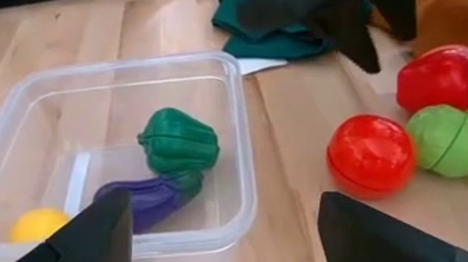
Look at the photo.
A curtain is lowered over the photo from its top edge. Which of the yellow lemon or the red ball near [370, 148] gets covered first?
the red ball
Trimming the image upward from its lower edge, which of the yellow lemon or the dark green pepper near [177, 139] is the last to be trimmed off?
the dark green pepper
If a sheet were pulled sideways across the picture so it covered the red ball before the dark green pepper near [177, 139], which side would it come from, left or right?
right
Packing a shelf left to right in the order shown in the photo, does the dark green pepper near [177, 139] go in before or after the red ball?
before
Sorting the image centre and the yellow lemon by x descending, which comes first, the centre or the object?
the centre
